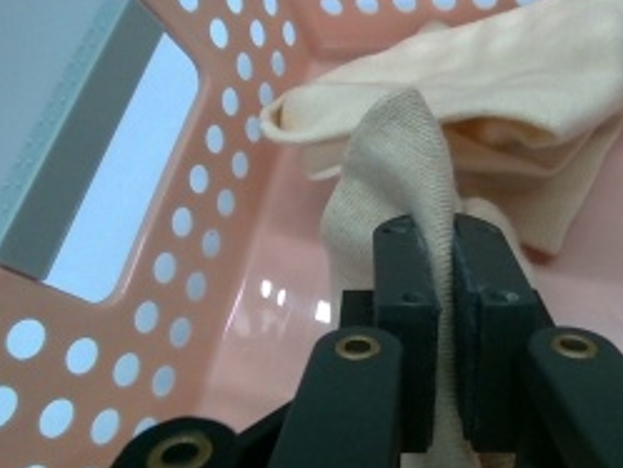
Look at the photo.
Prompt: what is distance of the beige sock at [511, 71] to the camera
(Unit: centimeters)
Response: 16 centimeters

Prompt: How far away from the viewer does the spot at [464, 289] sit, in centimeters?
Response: 8 centimeters

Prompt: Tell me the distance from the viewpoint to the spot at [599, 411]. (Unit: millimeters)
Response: 56 millimeters

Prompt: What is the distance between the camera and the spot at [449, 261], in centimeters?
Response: 9 centimeters

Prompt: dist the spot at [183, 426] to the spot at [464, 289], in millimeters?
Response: 44 millimeters

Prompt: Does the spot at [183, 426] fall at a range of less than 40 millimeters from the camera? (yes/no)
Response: no

